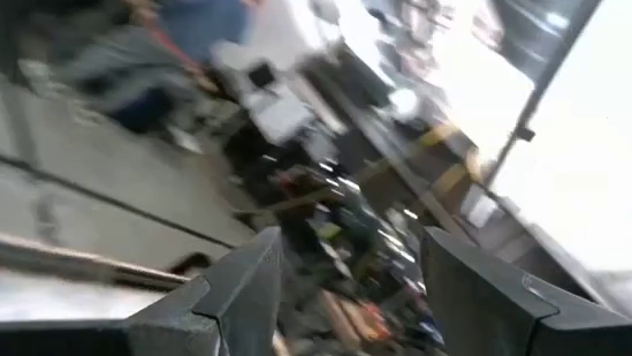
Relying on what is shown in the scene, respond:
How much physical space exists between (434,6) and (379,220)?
258.8cm

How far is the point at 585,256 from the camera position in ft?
13.134

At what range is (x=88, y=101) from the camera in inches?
130.06

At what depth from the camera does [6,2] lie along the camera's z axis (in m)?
2.781

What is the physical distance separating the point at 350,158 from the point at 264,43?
1.816m

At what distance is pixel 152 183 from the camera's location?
352.6 centimetres

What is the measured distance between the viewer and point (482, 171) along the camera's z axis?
14.214 ft

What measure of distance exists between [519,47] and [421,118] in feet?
5.644

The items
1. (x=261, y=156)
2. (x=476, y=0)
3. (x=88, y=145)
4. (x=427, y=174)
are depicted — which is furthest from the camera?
(x=261, y=156)

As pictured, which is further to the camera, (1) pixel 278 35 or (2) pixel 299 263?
(2) pixel 299 263

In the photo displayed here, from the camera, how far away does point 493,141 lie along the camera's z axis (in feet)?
13.396

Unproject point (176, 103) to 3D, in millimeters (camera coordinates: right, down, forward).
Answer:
(-1482, -796, 3964)

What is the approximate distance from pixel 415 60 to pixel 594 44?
2.082m

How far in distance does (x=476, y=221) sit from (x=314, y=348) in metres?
2.725

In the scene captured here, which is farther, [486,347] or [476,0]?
[476,0]

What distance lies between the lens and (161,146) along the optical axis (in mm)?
4414

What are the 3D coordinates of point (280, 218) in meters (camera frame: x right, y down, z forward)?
(-0.507, 0.571, 5.300)

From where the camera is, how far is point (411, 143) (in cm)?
486.7

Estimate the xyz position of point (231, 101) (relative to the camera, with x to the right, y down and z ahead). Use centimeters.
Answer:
(-112.6, -101.7, 500.4)

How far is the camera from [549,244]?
4256 millimetres

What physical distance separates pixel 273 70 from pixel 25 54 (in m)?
2.531

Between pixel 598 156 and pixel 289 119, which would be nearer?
pixel 598 156

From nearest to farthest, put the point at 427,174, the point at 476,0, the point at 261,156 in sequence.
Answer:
the point at 476,0
the point at 427,174
the point at 261,156
